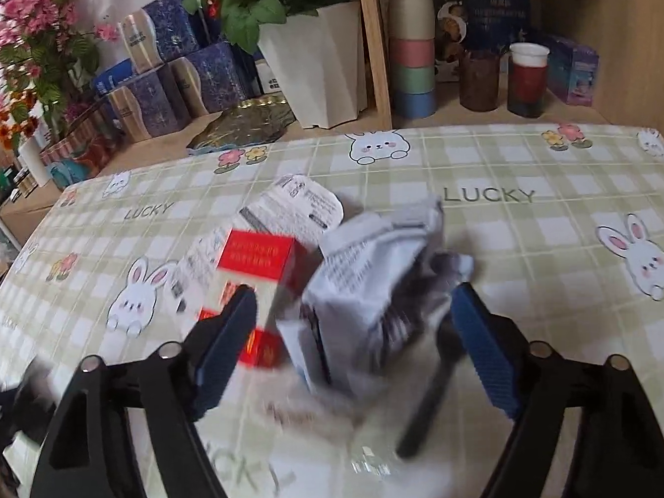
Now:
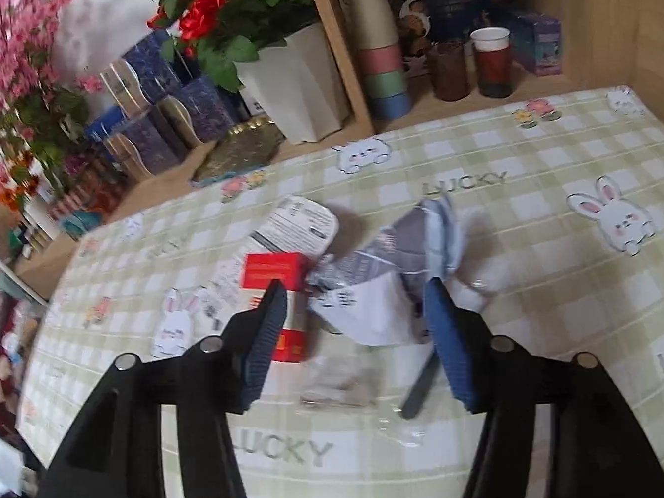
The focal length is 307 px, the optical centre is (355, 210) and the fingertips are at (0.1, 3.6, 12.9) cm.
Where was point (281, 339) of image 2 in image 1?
[251, 341]
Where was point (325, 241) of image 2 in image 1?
[324, 231]
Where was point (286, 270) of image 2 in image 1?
[273, 256]
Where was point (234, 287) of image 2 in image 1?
[209, 267]
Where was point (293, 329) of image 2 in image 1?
[267, 331]
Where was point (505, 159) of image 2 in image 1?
[534, 178]
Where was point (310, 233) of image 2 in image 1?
[309, 219]
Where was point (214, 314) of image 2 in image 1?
[181, 293]
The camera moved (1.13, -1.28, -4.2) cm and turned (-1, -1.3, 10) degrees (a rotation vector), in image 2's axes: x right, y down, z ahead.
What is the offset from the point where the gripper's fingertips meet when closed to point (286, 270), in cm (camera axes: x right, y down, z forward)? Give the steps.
Same point in image 1: (273, 256)
Lens distortion: small
Without the rotation = (273, 256) rotated by (1, 1.3, -10) degrees = (289, 263)
Disparity in y = 263 - 270 = -7 px, too small to triangulate
Depth ≈ 23.3 cm
Right of the camera ≈ -5.5 cm
Down from the camera ≈ 4.7 cm
Offset = (right, down, depth) - fingertips = (-5.5, 4.7, 23.3) - (0.1, 3.6, 12.9) = (-5.6, 1.1, 10.4) cm
Between the fingers? no
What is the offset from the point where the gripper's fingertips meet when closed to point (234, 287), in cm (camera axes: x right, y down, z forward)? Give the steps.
Same point in image 1: (209, 267)
Lens distortion: too large to triangulate
Depth ≈ 28.4 cm
Right of the camera ≈ -12.2 cm
Down from the camera ≈ 7.7 cm
Offset = (right, down, depth) - fingertips = (-12.2, 7.7, 28.4) - (0.1, 3.6, 12.9) = (-12.3, 4.1, 15.5) cm
Between the fingers? no
